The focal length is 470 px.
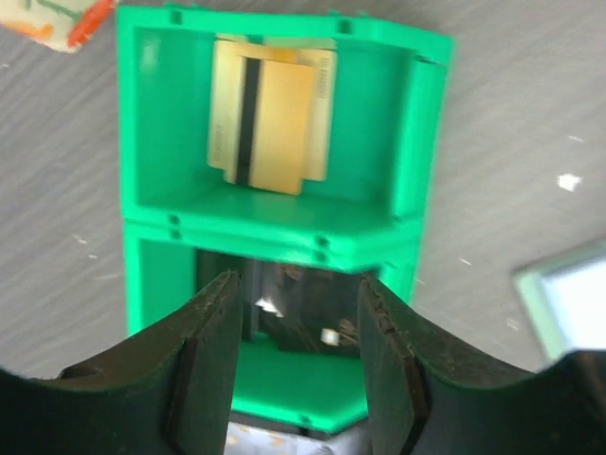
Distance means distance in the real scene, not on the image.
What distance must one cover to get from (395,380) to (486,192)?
254 millimetres

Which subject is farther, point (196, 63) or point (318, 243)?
point (196, 63)

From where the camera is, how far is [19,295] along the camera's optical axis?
1.407 ft

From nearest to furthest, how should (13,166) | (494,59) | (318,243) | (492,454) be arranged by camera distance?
1. (492,454)
2. (318,243)
3. (494,59)
4. (13,166)

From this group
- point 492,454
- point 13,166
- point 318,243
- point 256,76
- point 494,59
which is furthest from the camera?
point 13,166

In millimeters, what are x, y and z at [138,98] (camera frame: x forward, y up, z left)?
(264, 72, 92)

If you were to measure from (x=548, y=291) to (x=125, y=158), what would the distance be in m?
0.280

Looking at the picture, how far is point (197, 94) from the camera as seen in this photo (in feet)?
1.076

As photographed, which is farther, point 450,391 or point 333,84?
point 333,84

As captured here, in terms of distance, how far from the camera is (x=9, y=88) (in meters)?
0.367

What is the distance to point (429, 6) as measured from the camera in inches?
11.22

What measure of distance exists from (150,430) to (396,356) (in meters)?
0.043

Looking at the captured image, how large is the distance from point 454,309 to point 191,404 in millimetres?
289

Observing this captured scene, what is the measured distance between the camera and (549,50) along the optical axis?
0.278m

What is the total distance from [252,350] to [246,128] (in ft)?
0.536

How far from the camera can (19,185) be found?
39.3cm

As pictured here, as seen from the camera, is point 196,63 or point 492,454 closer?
point 492,454

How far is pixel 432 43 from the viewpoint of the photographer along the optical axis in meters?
0.249

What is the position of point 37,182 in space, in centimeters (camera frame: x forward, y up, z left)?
(38.7, 3.7, 21.7)

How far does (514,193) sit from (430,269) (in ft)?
0.248

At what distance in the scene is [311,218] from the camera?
0.286 m

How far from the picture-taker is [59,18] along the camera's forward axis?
222 mm

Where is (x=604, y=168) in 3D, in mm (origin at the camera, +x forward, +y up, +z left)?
(290, 37, -187)
